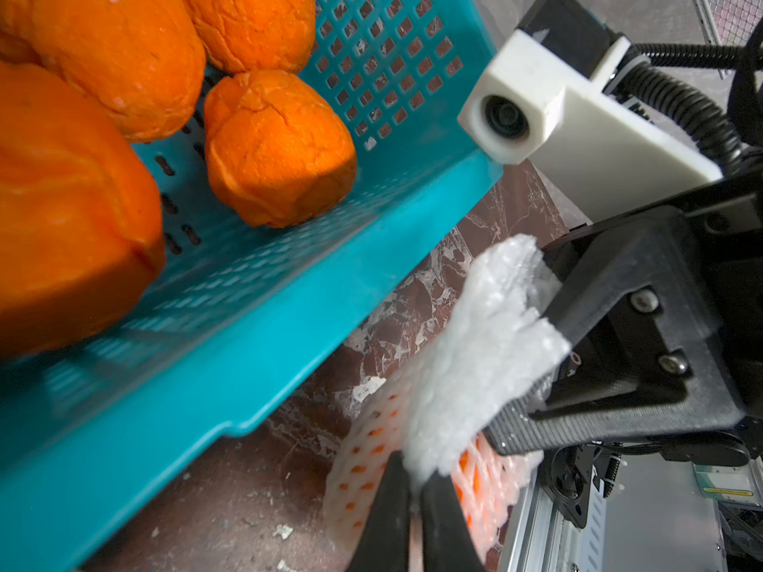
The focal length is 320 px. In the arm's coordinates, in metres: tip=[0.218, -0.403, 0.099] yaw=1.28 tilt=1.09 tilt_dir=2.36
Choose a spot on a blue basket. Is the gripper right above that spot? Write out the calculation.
Blue basket: pixel (86, 422)
Spot straight below the gripper: (297, 457)
Offset right in the image ≈ -0.074 m
Offset up in the image ≈ 0.009 m
Image right, in the arm's axes = (cos(yaw), sin(yaw)) = (cos(1.28), sin(1.28)) = (0.287, 0.958)
Image up, in the arm's axes = (-sin(yaw), cos(yaw)) = (-0.958, 0.287)
Move = offset right · image right + offset up · image up = -0.074 · (0.287, 0.958) + 0.009 · (-0.958, 0.287) = (-0.030, -0.068) m
New position = tip + move = (0.218, -0.403) + (-0.030, -0.068) = (0.188, -0.471) m
Length of the move = √((-0.030)² + (-0.068)²) = 0.074 m
Lined up (within 0.02 m)? 0.074 ≥ 0.02, so no
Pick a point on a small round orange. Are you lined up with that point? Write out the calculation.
Small round orange: pixel (257, 34)
Spot straight below the gripper: (297, 457)
Offset right in the image ≈ -0.066 m
Offset up in the image ≈ 0.163 m
Image right, in the arm's axes = (cos(yaw), sin(yaw)) = (cos(1.28), sin(1.28)) = (0.287, 0.958)
Image up, in the arm's axes = (-sin(yaw), cos(yaw)) = (-0.958, 0.287)
Move = offset right · image right + offset up · image up = -0.066 · (0.287, 0.958) + 0.163 · (-0.958, 0.287) = (-0.175, -0.016) m
New position = tip + move = (0.218, -0.403) + (-0.175, -0.016) = (0.043, -0.419) m
Length of the move = √((-0.175)² + (-0.016)²) = 0.176 m
Lined up (within 0.02 m)? 0.176 ≥ 0.02, so no
